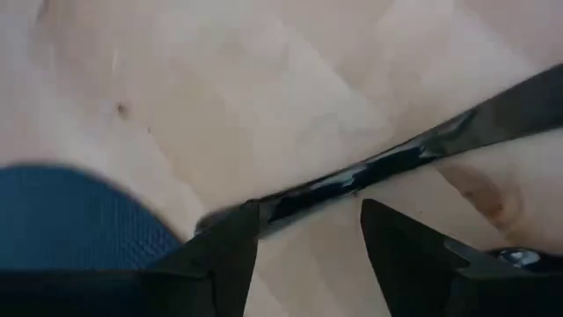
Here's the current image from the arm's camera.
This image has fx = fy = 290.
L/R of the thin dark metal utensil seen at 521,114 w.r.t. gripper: right
